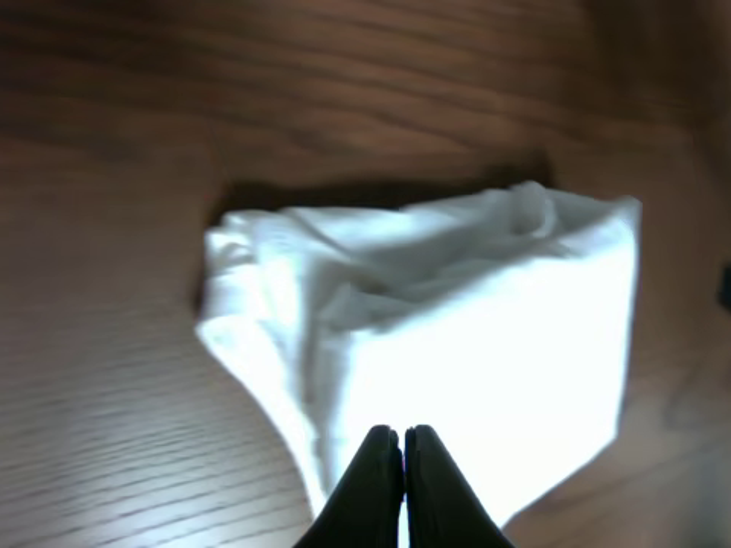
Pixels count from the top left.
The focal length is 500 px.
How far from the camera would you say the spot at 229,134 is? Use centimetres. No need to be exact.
22
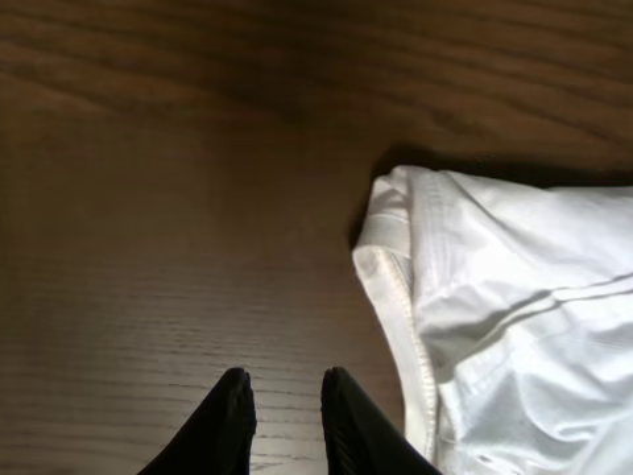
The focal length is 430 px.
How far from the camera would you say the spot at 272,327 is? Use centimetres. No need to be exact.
22
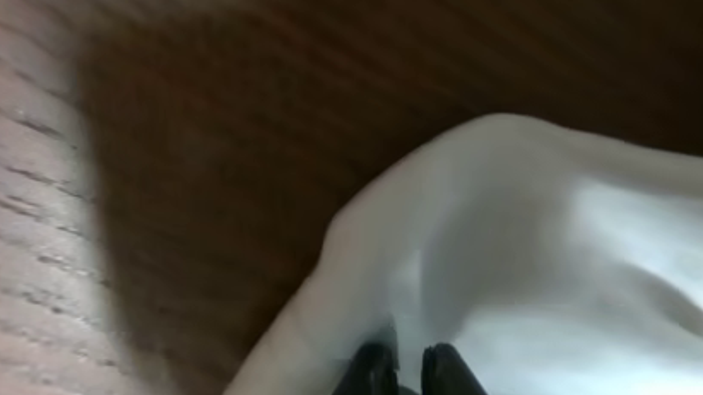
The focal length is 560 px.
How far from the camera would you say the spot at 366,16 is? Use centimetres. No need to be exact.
8
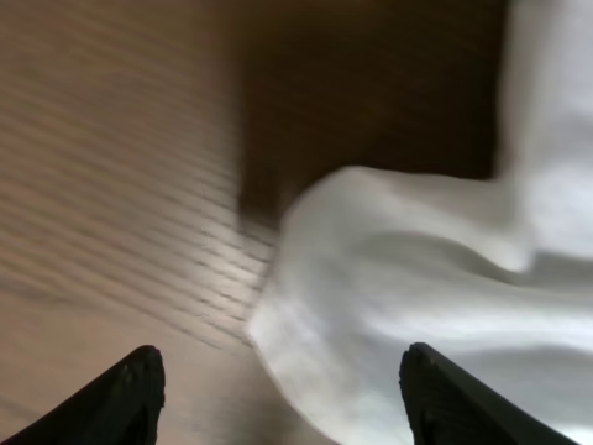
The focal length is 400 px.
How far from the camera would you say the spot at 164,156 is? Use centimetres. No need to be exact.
13
